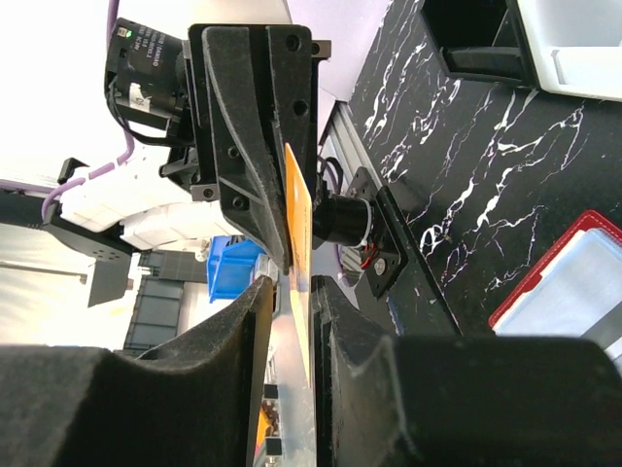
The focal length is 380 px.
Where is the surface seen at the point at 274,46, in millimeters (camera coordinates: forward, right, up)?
(187, -18, 94)

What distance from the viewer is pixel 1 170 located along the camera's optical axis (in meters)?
0.708

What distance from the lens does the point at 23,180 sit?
0.697m

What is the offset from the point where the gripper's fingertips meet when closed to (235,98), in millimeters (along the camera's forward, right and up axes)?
(35, -29, 83)

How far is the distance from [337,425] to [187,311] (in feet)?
8.906

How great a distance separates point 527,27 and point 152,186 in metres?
0.321

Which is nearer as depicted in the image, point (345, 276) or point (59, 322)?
point (345, 276)

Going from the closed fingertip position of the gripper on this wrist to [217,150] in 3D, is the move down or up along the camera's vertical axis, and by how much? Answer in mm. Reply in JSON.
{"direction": "up", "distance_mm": 64}

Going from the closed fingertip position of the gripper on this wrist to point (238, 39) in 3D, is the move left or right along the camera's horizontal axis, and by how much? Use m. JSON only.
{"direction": "left", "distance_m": 0.027}

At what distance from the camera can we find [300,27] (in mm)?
189

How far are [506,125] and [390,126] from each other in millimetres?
209

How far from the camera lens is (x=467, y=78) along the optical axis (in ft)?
1.041

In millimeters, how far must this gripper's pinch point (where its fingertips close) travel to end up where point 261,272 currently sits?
795

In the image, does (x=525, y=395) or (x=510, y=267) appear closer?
(x=525, y=395)

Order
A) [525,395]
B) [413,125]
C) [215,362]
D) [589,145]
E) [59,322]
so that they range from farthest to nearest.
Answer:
[59,322]
[413,125]
[589,145]
[215,362]
[525,395]

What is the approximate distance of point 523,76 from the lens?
0.249m

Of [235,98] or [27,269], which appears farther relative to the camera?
[27,269]

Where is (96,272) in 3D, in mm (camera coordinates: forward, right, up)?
(926, -525, -87)

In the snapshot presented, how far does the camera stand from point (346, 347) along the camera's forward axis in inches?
2.92

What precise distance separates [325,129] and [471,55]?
46.2cm

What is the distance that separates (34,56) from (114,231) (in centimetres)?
36.5

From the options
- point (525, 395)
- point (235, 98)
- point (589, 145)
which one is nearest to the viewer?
point (525, 395)

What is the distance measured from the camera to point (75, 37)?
589 mm

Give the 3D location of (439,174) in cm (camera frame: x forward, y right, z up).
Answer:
(37.9, 12.7, 6.2)

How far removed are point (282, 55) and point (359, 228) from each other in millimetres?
302

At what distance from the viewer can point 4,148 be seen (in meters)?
0.697

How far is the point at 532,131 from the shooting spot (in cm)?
28.1
